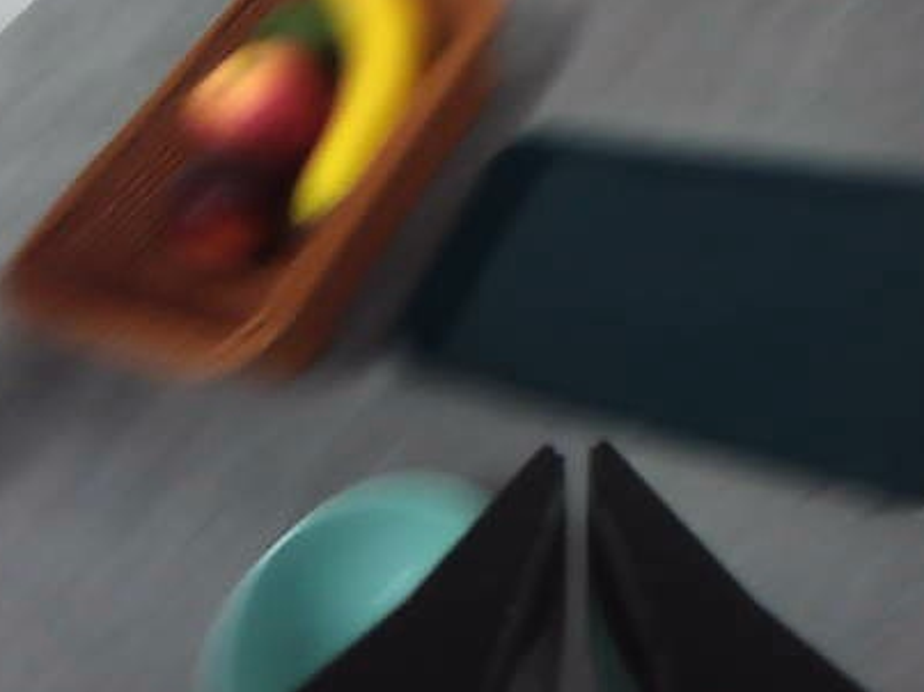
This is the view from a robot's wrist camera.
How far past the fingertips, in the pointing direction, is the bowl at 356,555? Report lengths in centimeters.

22.9 cm

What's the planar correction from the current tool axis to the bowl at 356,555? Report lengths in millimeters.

84 mm left; 194 mm down

